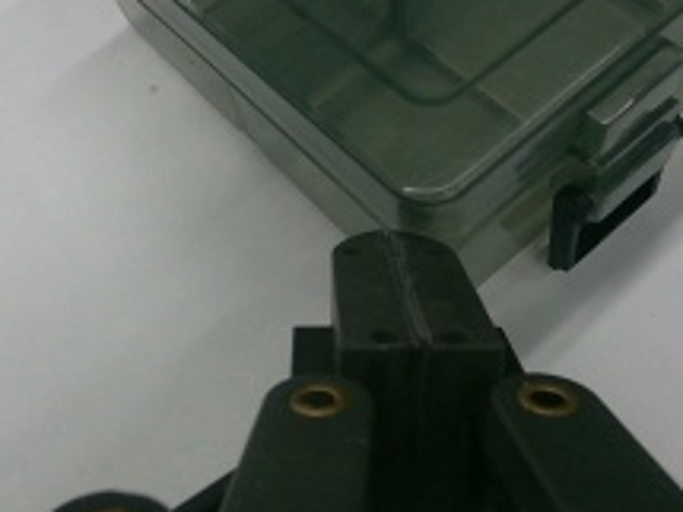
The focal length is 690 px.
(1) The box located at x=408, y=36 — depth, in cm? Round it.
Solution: 12 centimetres
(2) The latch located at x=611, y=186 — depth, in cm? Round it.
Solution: 12 centimetres
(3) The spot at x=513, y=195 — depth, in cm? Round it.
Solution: 11 centimetres
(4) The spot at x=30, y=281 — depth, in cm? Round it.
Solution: 16 centimetres
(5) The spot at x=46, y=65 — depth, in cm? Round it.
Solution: 19 centimetres
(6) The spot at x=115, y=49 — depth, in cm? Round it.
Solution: 19 centimetres
